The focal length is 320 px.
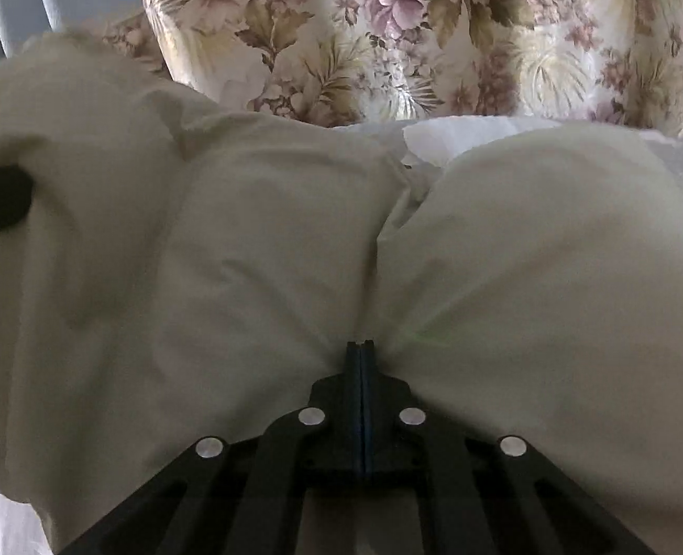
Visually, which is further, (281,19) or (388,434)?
(281,19)

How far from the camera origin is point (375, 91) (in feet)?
1.210

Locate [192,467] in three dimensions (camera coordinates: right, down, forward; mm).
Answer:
(-35, 44, 60)

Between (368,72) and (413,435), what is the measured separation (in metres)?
0.411

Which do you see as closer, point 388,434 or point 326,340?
point 388,434

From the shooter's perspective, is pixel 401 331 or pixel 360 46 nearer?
pixel 401 331

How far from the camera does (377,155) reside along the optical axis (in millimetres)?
151

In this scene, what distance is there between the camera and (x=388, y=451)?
0.070 metres

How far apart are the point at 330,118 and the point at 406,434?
448 mm

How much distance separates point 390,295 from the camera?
12.7cm

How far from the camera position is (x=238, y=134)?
137mm

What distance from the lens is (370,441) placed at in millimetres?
74

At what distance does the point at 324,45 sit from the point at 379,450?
1.456 ft

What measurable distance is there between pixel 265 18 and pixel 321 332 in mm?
378

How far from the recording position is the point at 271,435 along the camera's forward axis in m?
0.072

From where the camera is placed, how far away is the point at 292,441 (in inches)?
2.76

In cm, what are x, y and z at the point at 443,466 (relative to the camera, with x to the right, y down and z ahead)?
(2.2, 4.1, 6.0)

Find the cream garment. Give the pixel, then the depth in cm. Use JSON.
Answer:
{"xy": [258, 264], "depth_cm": 11.8}
